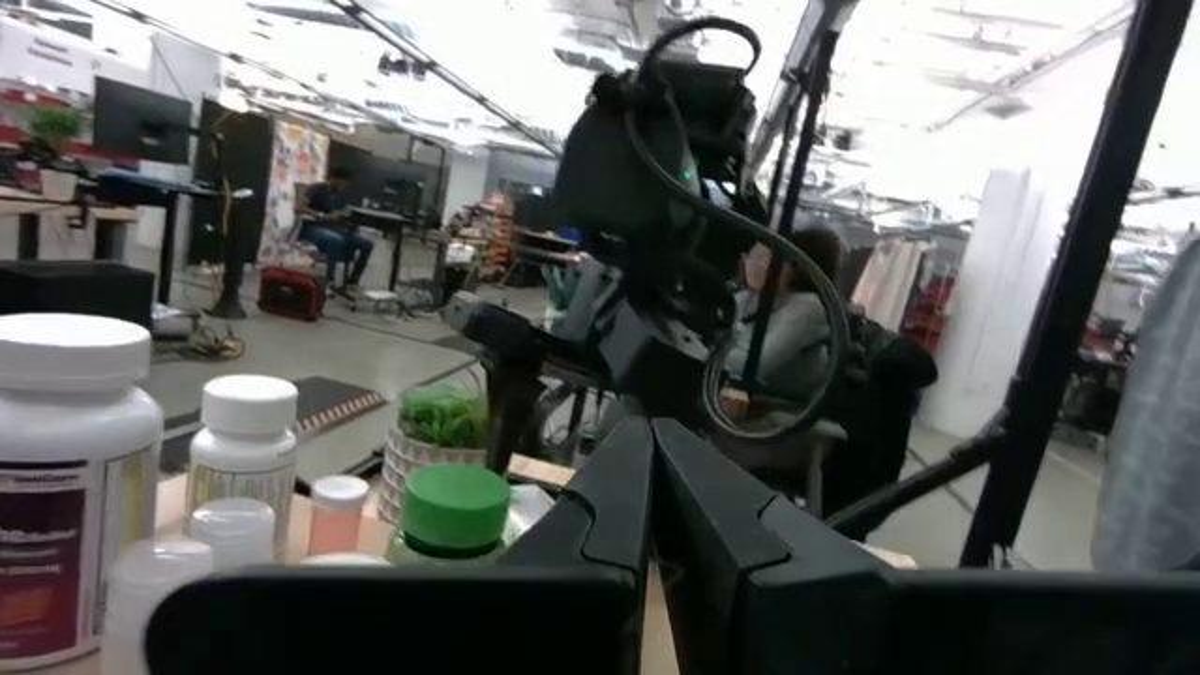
If the white bottle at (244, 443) were picked up and set down at the green cap at (456, 495), it would have traveled across the image to the right.
In this picture, the green cap at (456, 495) is positioned, with respect to the white cap at (68, 353), to the right.
In image terms, the vertical direction the green cap at (456, 495) must move to reach the white cap at (68, 353) is up.
